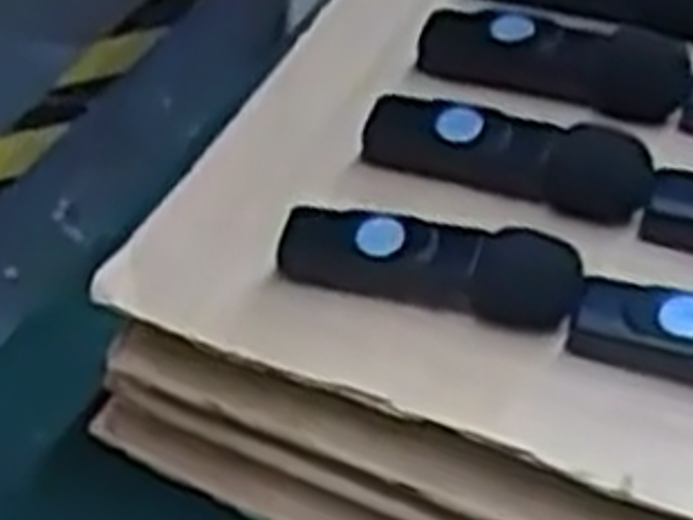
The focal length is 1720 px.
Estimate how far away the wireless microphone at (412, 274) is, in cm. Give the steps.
Edge pixels: (283, 227), (584, 289)
Real span parallel to the image plane ≈ 6.5 cm
Apparent span = √((584 − 283)² + (289 − 227)²) = 307 px
Distance = focal length × real span / apparent span = 1720 × 6.5 / 307 = 36.4 cm
